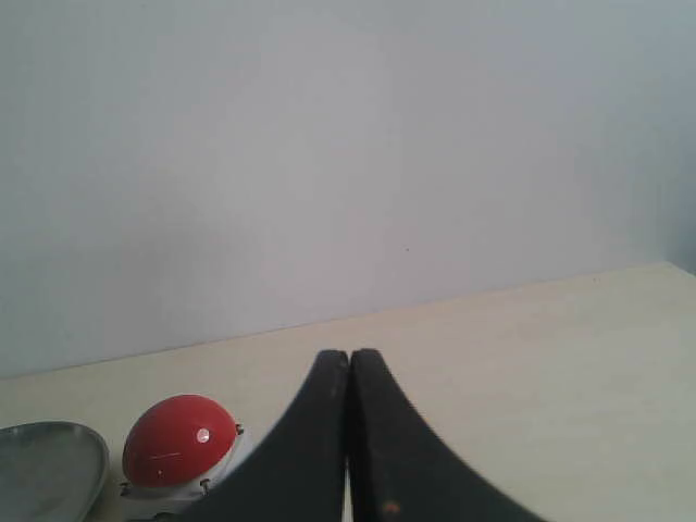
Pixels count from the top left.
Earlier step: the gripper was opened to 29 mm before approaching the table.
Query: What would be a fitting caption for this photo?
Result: A robot gripper hovers over a pale table with a red dome and a grey round item at the left.
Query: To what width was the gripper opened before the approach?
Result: 29 mm
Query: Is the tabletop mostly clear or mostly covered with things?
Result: The tabletop is mostly clear.
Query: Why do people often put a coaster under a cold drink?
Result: It keeps condensation from leaving water marks on the furniture.
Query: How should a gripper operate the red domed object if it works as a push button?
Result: Press straight down on top, gently
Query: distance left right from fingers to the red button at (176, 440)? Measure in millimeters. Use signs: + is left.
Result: 129
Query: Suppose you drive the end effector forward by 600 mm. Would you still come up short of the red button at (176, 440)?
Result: No
